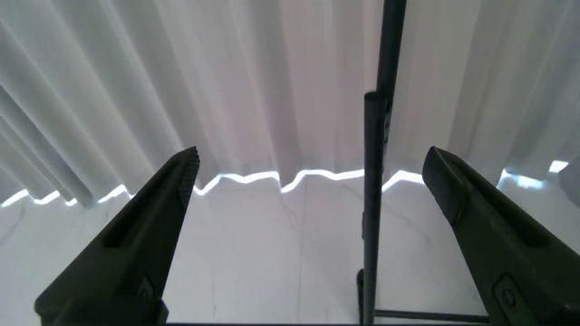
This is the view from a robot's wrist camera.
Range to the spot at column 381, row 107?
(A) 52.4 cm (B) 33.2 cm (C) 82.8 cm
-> B
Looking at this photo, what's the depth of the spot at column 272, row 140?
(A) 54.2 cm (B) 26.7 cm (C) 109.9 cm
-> C
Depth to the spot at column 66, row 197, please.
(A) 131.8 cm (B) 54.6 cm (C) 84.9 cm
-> A
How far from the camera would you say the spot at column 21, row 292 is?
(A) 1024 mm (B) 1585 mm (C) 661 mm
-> A
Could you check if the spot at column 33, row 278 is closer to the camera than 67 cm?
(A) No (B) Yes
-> A
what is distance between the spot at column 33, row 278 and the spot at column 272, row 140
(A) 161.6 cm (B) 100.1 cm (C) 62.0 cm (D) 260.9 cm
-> B
